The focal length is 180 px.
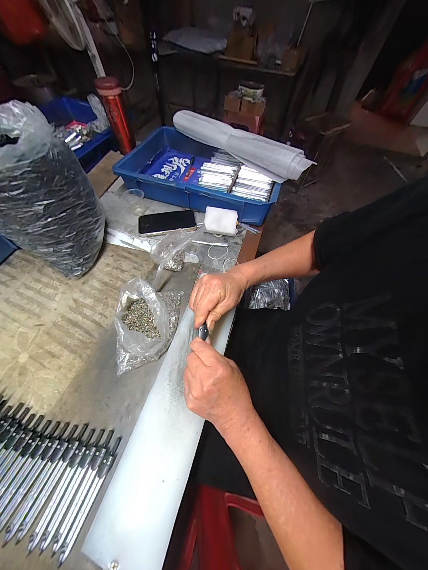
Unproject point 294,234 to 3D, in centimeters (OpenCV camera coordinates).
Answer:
(59.3, -37.4, 135.6)

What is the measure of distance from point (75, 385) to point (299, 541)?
0.337m

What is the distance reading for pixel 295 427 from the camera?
0.703 feet

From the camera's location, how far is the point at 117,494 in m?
0.230

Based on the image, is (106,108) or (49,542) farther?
(106,108)

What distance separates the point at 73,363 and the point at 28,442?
0.103m

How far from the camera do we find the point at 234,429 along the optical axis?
21.5 cm

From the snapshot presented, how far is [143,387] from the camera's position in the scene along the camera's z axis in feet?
0.973

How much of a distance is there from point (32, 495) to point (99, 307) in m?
0.255

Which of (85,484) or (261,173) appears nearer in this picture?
(85,484)

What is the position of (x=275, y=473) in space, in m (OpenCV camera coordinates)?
(0.066, 0.203, 0.198)

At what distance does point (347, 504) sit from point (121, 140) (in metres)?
0.852

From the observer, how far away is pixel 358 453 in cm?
15.3

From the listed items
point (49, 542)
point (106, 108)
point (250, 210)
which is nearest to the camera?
point (49, 542)

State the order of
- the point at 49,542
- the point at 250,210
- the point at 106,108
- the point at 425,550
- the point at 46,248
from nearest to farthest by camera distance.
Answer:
the point at 425,550 → the point at 49,542 → the point at 46,248 → the point at 250,210 → the point at 106,108

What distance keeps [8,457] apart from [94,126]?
754 mm

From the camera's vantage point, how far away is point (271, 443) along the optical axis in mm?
213

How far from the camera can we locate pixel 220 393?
0.211 m

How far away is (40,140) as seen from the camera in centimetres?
27.4

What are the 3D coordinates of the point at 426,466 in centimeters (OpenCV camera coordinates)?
(13.6, 11.7, 11.9)

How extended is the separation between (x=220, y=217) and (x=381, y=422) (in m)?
0.433

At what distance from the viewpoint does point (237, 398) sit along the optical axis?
0.713 feet

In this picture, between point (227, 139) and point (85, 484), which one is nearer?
point (85, 484)
